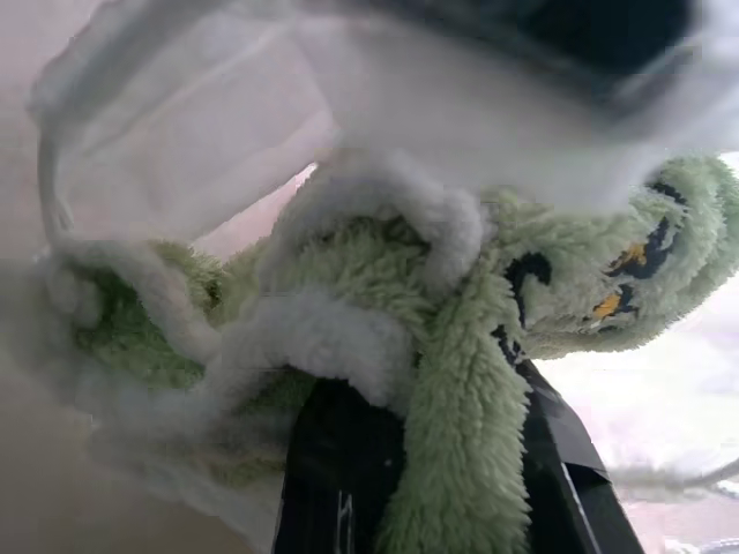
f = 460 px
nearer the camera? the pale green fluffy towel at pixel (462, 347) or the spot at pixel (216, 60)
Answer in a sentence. The pale green fluffy towel at pixel (462, 347) is nearer the lens.
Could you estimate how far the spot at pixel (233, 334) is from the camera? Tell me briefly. Roughly 75 mm.
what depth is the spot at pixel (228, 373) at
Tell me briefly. Close to 74 mm.
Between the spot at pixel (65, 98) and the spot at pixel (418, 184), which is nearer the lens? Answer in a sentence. The spot at pixel (418, 184) is closest.
